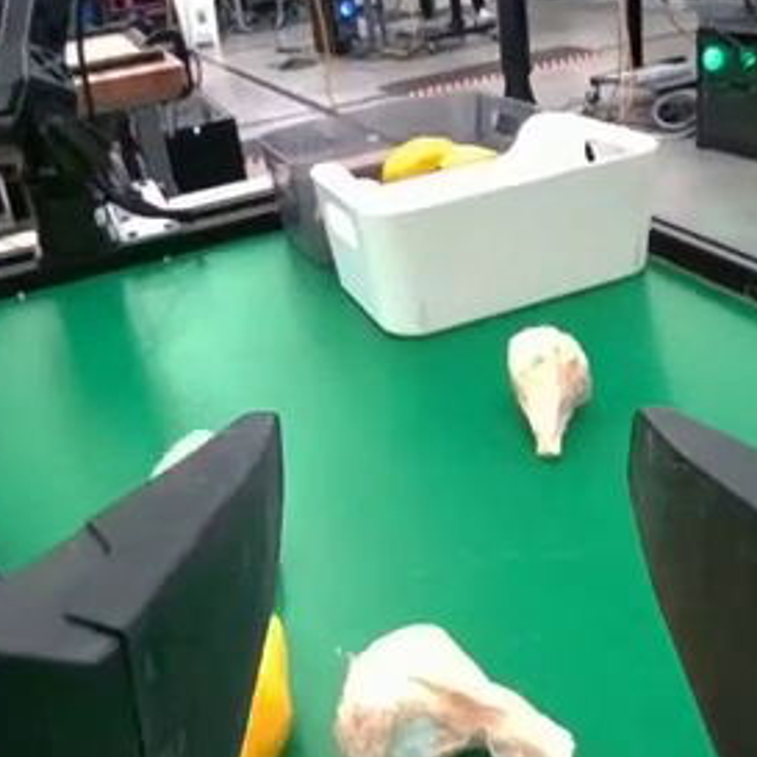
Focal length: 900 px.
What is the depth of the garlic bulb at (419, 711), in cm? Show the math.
Physical size ≈ 5.9 cm
Opposite edges: (339, 709), (545, 715)
Size in pixels = sqrt((545 - 339)^2 + (715 - 709)^2) = 206 px
Distance from the camera = focal length * physical size / size in pixels = 900 * 5.9 / 206 = 25.8 cm
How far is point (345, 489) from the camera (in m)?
0.406
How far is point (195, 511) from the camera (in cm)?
7.8
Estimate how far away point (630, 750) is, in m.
0.263
